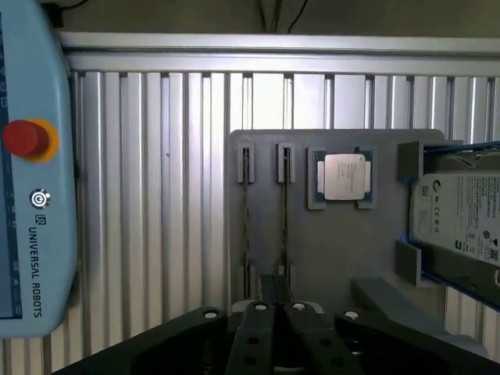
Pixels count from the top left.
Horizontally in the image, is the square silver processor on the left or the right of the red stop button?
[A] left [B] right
[B] right
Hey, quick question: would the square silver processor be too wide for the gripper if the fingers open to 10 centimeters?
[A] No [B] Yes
[A] No
